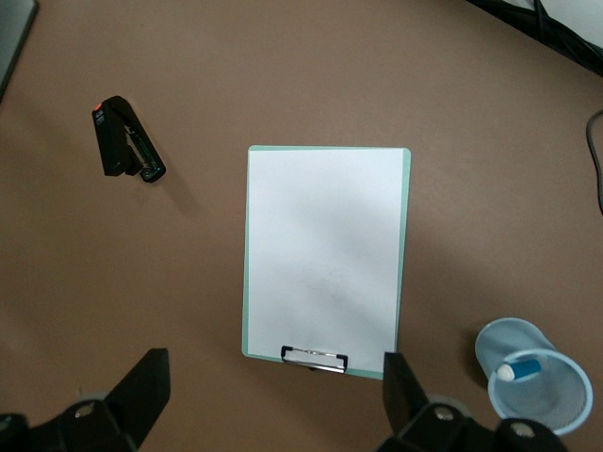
<question>Check whether the clipboard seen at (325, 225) sits less than 0.24 meters away from the jaw tips.</question>
<answer>Nope.</answer>
<question>Gripper needs to face the blue marker. What's the shift across and up/down? Use meters. Round it.</question>
<answer>Right 0.21 meters / down 0.10 meters.</answer>
<question>If the hand keeps moving straight where it points, how far until the fingertips are level with the blue marker? Use meters. Round it.</question>
<answer>0.17 meters.</answer>
